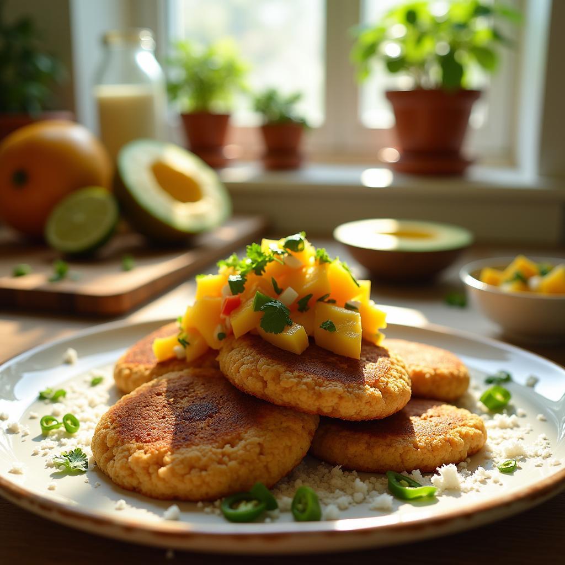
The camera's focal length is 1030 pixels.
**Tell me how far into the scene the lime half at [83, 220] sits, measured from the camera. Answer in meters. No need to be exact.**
0.68 meters

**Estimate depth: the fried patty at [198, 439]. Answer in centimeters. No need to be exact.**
41 centimeters

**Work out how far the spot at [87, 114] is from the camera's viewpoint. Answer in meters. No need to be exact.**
0.86 meters

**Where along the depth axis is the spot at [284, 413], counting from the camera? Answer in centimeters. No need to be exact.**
42 centimeters

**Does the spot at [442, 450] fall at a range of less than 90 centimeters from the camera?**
yes

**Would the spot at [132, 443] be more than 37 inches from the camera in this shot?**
no

